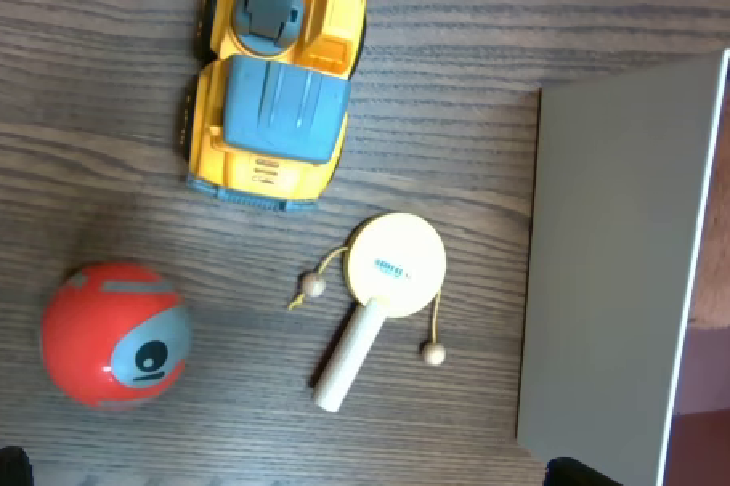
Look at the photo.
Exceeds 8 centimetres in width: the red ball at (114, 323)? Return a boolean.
False
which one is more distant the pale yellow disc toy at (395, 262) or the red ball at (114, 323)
The pale yellow disc toy
